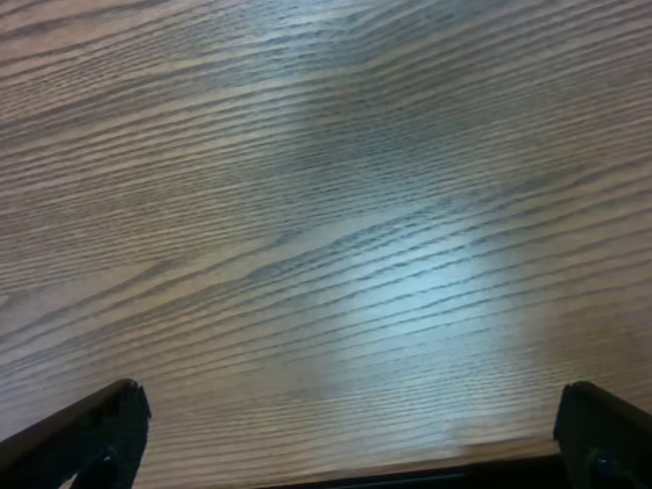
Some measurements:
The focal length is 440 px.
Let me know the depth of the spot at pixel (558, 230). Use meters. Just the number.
0.215
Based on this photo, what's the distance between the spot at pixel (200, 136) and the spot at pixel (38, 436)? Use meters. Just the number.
0.169
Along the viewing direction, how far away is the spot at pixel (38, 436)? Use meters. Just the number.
0.069
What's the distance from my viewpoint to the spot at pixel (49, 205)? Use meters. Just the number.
0.245
